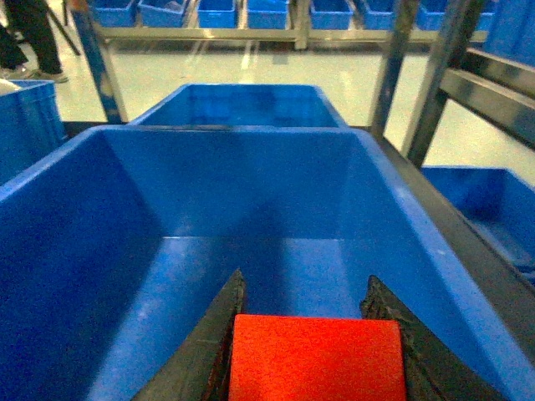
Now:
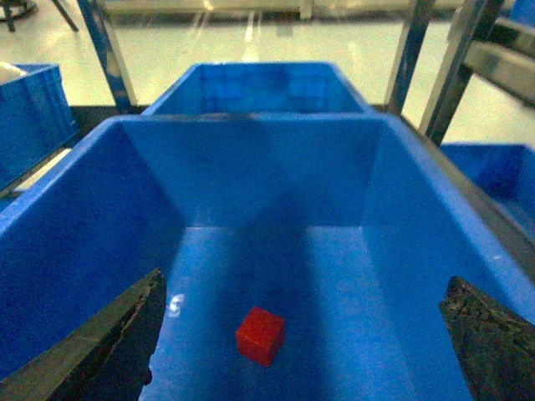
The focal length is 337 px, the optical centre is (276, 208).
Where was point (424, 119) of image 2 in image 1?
[405, 141]
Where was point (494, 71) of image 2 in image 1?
[470, 97]
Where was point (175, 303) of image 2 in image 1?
[146, 308]
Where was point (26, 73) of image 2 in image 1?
[20, 88]
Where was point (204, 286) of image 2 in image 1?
[176, 292]
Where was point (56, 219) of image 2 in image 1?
[26, 216]
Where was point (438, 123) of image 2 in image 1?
[418, 145]
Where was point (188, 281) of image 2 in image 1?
[161, 288]
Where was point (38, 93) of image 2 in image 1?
[30, 107]
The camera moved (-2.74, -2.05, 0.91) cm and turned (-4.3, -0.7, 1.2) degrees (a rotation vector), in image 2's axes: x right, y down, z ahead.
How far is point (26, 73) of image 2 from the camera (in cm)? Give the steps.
Match in image 1: (20, 88)
Lens distortion: small
Without the rotation = (20, 88) rotated by (4.3, 0.7, -1.2) degrees = (16, 65)
Shift in x = 16 - 26 = -10 px
Pixels from centre = 16 - 276 = -260 px
Depth = (focal length * move right - pixels from centre * move ahead) / shift = (337 * (-2.74) - (-260) * 0.91) / (-10) = (-923.38 - (-236.6)) / (-10) = -686.78 / (-10) = 68.7 cm
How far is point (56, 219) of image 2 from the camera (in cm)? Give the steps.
Match in image 1: (26, 216)
Lens distortion: small
Without the rotation = (26, 216) rotated by (4.3, 0.7, -1.2) degrees = (32, 196)
Shift in x = 32 - 56 = -24 px
Pixels from centre = 32 - 276 = -244 px
Depth = (focal length * move right - pixels from centre * move ahead) / shift = (337 * (-2.74) - (-244) * 0.91) / (-24) = (-923.38 - (-222.04)) / (-24) = -701.34 / (-24) = 29.2 cm
